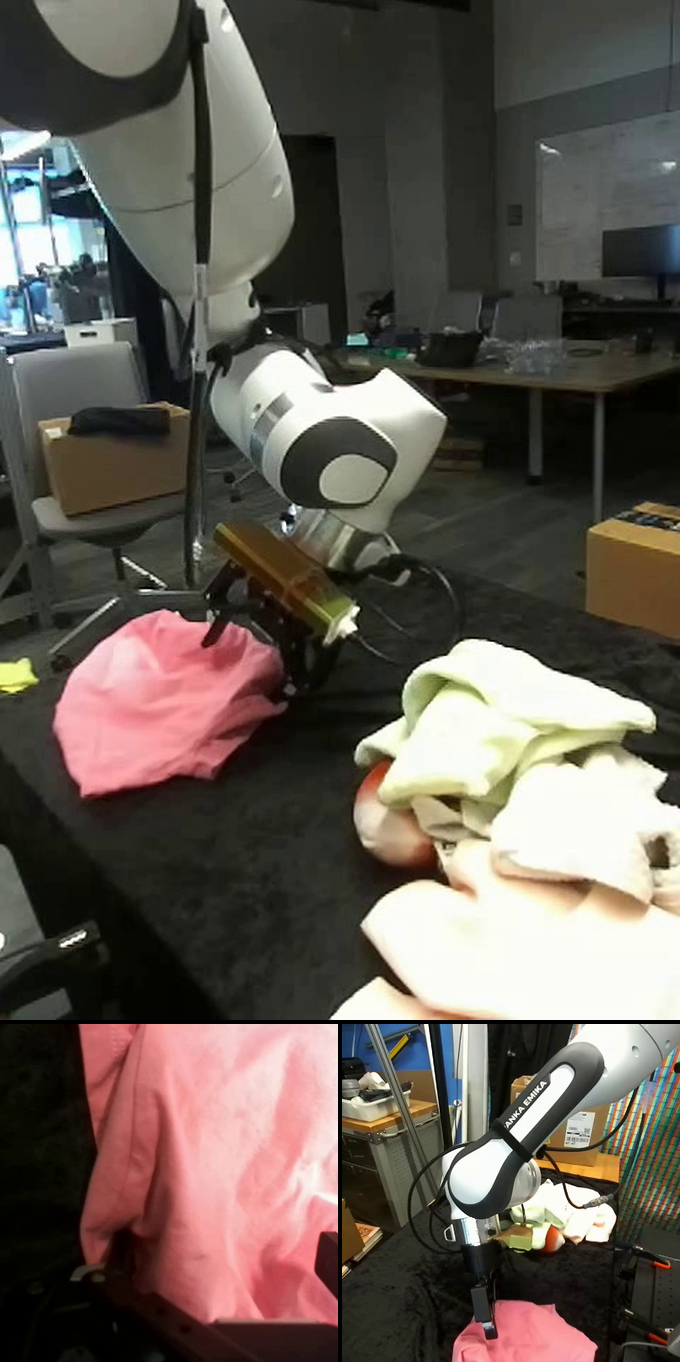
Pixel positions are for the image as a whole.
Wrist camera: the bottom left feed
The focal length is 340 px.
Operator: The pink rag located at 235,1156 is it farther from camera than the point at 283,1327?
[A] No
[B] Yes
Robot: [B]
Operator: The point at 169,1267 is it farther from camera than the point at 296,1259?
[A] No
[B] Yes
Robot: [A]
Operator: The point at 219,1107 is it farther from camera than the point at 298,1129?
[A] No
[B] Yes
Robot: [A]
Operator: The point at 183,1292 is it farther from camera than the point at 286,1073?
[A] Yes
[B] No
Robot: [B]
